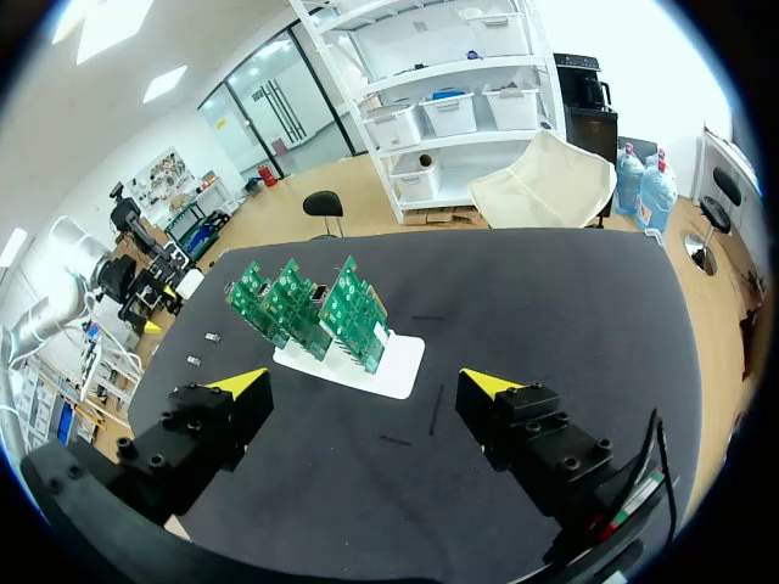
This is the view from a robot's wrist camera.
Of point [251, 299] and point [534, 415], point [534, 415] is higher.
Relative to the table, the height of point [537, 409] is 18.5 cm.
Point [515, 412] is 19.0 cm above the table.
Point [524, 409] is 18.8 cm above the table.
